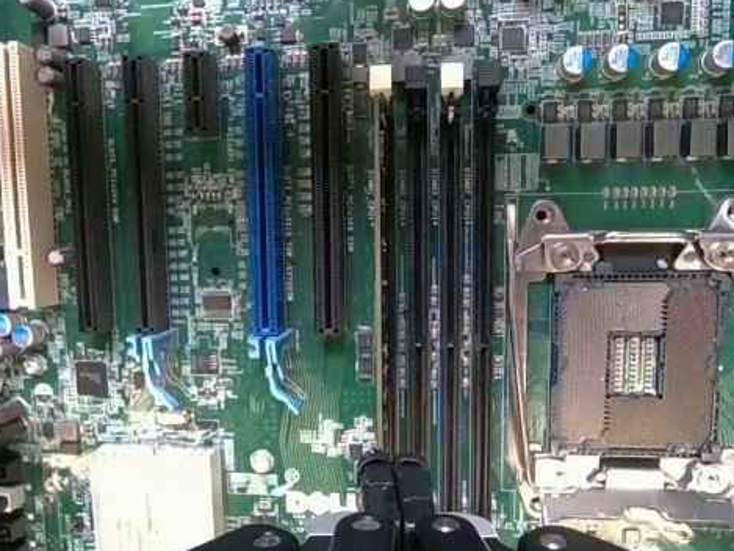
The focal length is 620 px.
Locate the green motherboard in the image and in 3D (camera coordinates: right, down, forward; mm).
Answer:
(312, 500), at (-19, 78, 209)

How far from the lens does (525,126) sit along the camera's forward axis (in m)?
0.194

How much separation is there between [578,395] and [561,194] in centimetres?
6.3

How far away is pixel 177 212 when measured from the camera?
0.206 meters

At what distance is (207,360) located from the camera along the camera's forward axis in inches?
8.19

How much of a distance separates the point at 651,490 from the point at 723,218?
87 millimetres

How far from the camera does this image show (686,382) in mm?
194

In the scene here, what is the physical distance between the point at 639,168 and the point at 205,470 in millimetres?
168

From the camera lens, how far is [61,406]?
215 mm

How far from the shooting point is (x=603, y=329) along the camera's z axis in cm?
19.5

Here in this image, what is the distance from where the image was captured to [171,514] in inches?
8.03

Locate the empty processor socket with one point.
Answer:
(633, 365)

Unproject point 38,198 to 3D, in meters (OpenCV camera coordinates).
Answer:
(-0.109, -0.026, 0.200)

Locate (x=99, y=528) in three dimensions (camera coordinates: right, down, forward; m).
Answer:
(-0.092, 0.087, 0.204)

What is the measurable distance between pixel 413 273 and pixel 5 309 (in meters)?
0.144

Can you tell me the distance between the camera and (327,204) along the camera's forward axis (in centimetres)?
19.5
